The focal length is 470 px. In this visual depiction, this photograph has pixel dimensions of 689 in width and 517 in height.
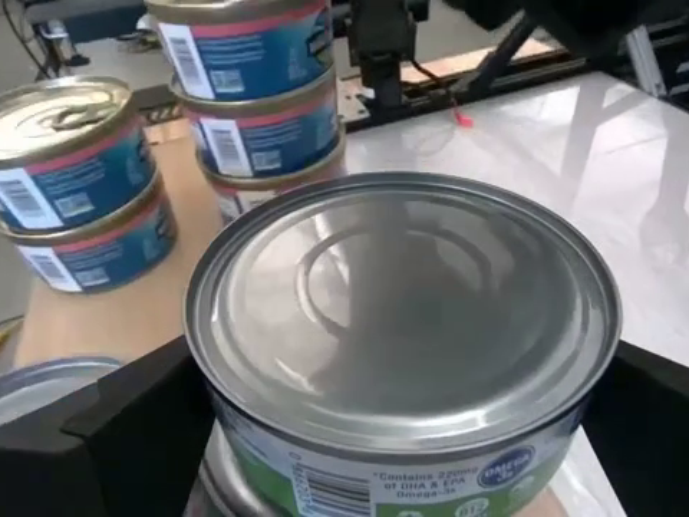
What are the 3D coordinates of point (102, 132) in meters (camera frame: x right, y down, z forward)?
(-0.109, -0.057, 0.211)

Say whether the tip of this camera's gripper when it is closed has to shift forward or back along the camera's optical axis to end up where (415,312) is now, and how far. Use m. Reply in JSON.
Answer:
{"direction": "back", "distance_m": 0.020}

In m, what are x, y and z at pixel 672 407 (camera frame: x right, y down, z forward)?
(0.053, 0.024, 0.072)

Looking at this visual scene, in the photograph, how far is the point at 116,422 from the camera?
6.6 cm

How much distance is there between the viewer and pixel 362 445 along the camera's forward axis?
0.226ft

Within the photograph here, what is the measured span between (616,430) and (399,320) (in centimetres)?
4.6

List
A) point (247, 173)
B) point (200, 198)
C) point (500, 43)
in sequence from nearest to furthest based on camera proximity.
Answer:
point (247, 173)
point (200, 198)
point (500, 43)

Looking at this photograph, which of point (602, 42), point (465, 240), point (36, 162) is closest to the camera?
point (465, 240)

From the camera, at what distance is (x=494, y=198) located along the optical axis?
0.11m

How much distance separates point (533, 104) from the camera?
2.192ft

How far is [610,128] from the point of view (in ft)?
1.97

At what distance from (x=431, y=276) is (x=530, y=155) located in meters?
0.54

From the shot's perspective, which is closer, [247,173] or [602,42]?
[602,42]

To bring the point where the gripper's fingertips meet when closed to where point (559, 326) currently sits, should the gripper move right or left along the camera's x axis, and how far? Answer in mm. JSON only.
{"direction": "right", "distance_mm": 27}

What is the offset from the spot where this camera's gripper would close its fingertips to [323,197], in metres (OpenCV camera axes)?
(-0.018, -0.036, 0.007)

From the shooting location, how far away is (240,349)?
0.08m

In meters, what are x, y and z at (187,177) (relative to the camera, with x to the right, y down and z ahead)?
(-0.111, -0.057, 0.331)

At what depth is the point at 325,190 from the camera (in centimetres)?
11.8

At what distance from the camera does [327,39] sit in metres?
0.22

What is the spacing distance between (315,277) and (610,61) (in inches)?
31.26

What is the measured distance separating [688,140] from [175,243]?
0.61 m

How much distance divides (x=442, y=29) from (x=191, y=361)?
339.2 centimetres

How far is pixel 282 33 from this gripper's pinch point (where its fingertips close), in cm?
15.1

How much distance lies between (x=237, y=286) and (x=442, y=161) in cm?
52.2

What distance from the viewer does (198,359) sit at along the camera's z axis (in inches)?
3.21

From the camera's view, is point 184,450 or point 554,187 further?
point 554,187
